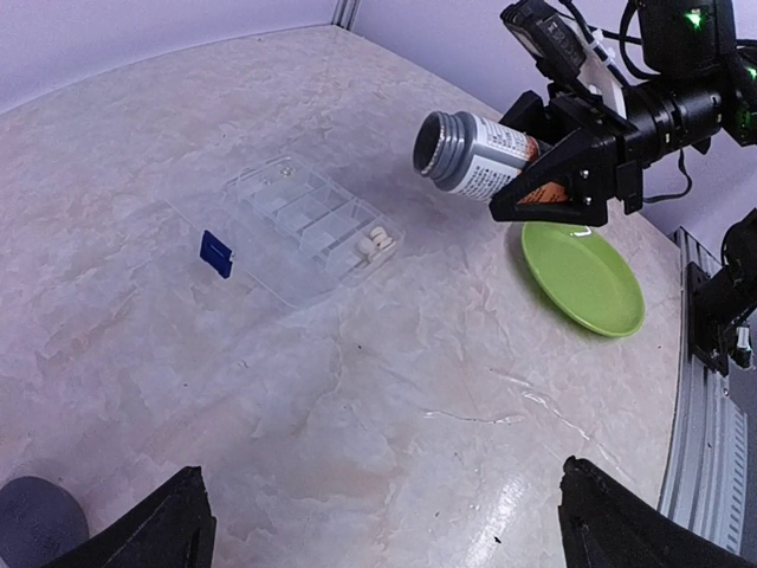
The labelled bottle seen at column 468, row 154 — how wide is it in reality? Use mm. Approximately 66 millimetres.
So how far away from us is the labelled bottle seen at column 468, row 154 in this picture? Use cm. The labelled bottle seen at column 468, row 154 sits about 22.9 centimetres away.
